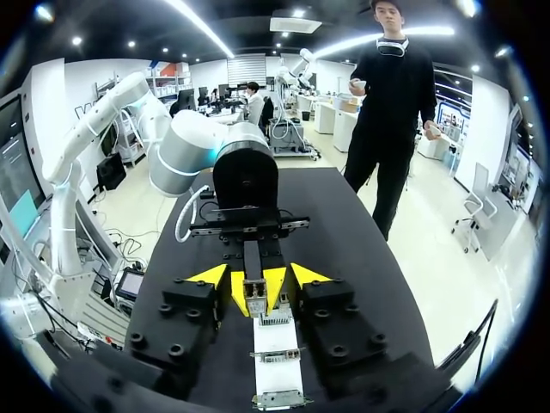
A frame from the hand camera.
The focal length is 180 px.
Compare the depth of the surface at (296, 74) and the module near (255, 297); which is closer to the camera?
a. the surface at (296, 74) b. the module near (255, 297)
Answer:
b
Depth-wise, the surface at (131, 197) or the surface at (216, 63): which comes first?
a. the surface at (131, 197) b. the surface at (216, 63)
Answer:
a
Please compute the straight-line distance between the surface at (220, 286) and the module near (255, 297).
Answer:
2.9 centimetres
